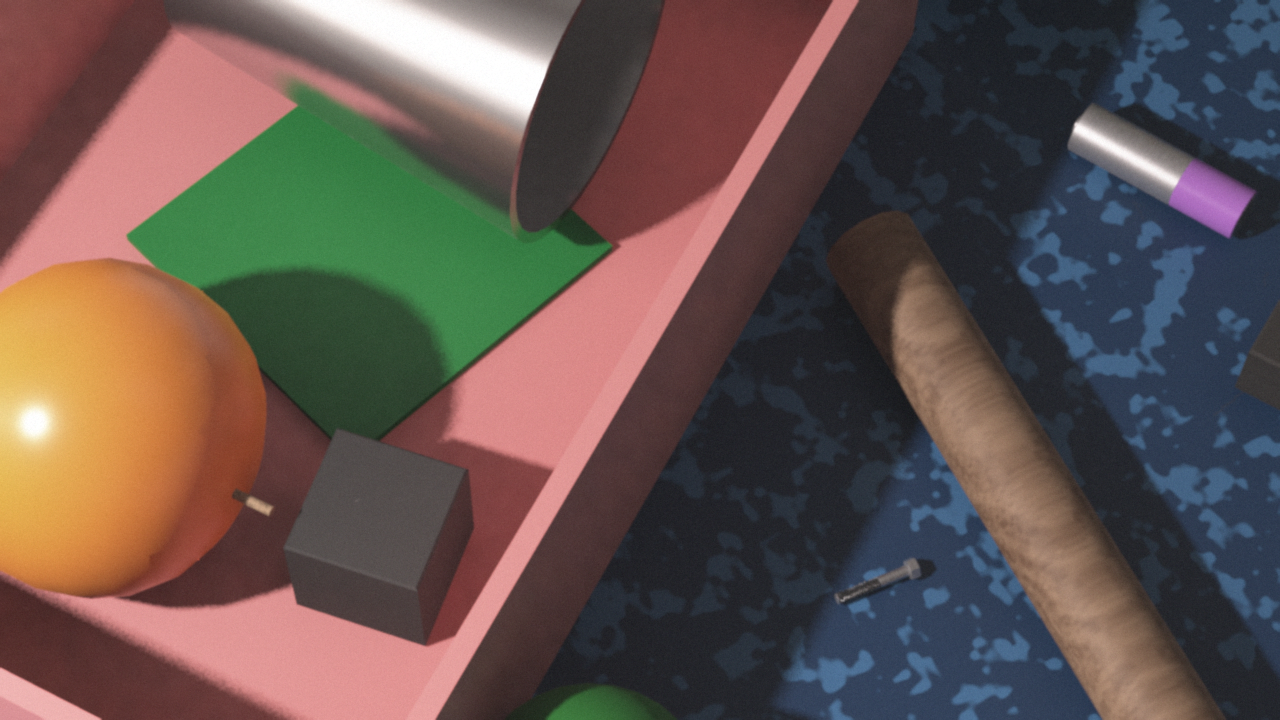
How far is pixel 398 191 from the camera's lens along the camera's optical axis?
29.72 inches

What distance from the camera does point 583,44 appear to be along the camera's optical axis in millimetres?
761

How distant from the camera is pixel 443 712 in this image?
61.4 centimetres

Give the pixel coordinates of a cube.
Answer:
(380, 536)

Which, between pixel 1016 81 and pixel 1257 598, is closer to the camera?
pixel 1257 598

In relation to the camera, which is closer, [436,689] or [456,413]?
[436,689]

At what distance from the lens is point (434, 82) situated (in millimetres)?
692

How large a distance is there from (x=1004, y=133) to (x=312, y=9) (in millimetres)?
194

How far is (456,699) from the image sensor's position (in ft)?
2.035

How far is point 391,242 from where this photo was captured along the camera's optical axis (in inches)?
29.42

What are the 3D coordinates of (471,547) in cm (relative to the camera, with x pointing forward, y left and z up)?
(70.8, 4.2, -4.7)

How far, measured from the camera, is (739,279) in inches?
27.99

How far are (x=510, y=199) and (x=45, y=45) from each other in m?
0.142

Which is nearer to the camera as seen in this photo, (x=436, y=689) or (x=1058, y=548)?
(x=436, y=689)

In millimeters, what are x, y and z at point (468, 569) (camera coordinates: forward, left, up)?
(705, 42, -52)

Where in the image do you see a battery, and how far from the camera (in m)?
[1162, 170], 0.752 m

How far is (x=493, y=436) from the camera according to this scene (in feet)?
2.373

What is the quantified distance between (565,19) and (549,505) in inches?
4.84

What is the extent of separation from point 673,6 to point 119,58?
15.2cm
